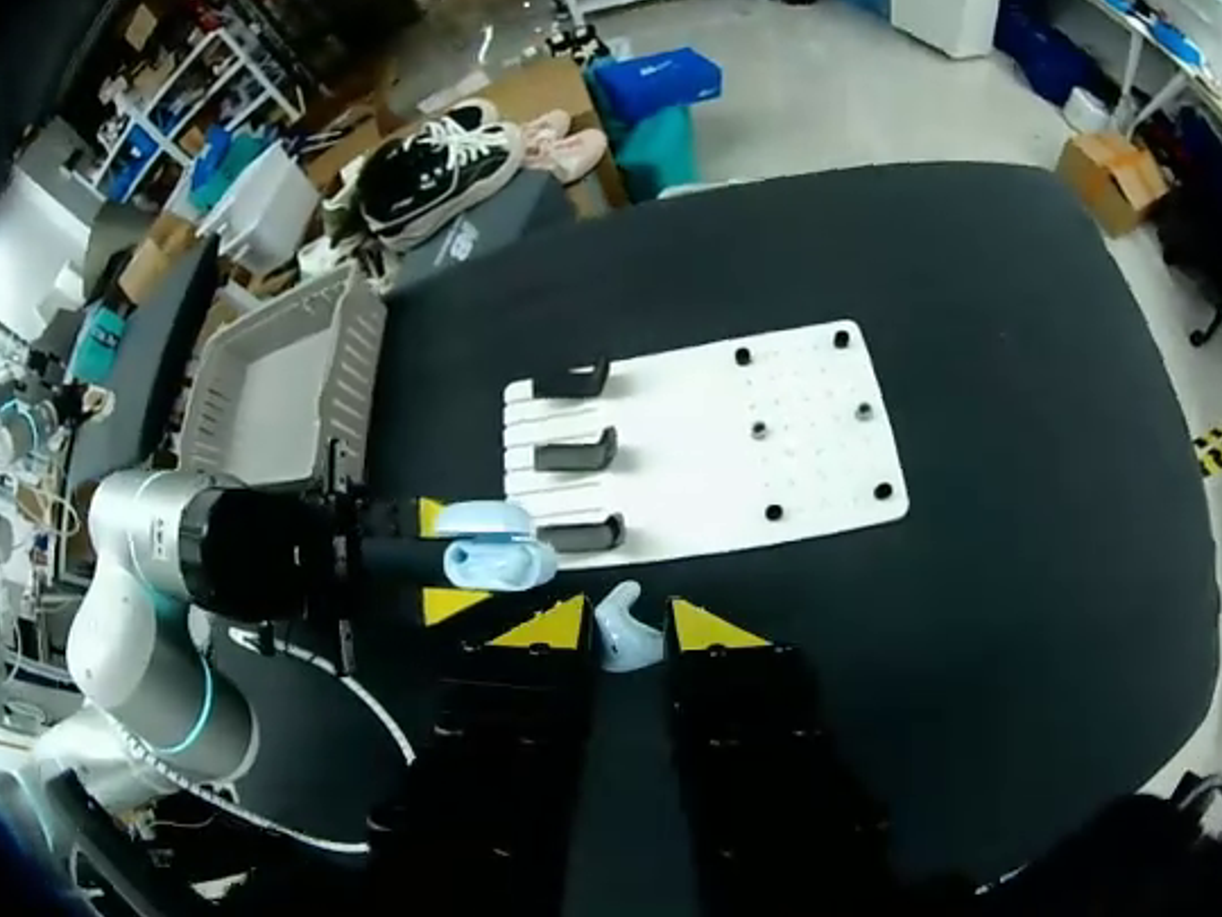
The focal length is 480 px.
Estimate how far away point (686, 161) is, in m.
1.24
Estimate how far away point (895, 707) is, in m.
0.25
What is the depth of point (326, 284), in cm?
45.2
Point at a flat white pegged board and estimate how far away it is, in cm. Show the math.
Position in the image: (756, 444)
Endpoints: (678, 350), (717, 553)
Size in the image = √((717 − 678)² + (553 − 350)²) = 207 px
Real size ≈ 15.7 cm
Depth = focal length × real size / size in the image = 480 × 15.7 / 207 = 36.4 cm
